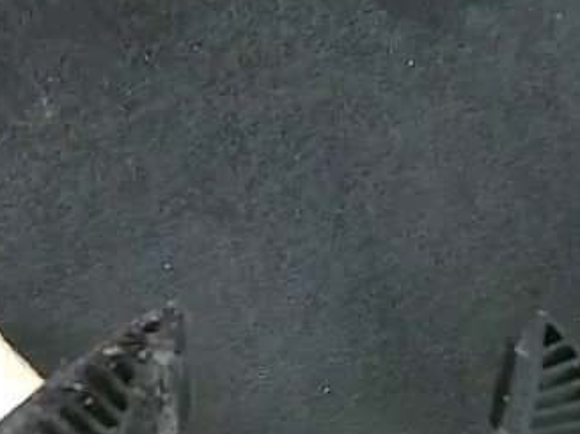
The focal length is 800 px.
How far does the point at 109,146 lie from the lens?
0.647ft

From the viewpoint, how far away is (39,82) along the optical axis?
0.624 ft

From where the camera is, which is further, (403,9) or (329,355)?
(329,355)

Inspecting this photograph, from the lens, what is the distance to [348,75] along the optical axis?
0.20 meters

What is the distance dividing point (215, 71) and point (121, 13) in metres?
0.03

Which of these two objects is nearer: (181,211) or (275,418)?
(181,211)

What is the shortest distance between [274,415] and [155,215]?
70mm

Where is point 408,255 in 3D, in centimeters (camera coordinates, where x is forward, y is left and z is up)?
(22.1, -3.3, -1.1)

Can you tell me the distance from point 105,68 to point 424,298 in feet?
0.35

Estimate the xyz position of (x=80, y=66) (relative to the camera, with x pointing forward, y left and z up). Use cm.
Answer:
(19.0, 5.0, 3.6)

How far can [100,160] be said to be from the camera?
0.20 metres

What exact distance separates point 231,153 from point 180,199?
0.058ft

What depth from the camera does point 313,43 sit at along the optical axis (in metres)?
0.20

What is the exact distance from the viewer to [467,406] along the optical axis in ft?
0.79

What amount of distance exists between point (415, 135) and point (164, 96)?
6.6 cm

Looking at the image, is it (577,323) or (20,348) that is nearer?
(20,348)

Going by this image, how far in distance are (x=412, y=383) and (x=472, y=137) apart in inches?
2.94

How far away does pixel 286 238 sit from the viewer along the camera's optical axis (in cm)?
21.3

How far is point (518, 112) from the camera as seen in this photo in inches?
8.35

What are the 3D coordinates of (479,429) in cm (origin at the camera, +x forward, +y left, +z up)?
(24.4, -5.8, -6.5)

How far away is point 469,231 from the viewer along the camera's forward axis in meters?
0.22
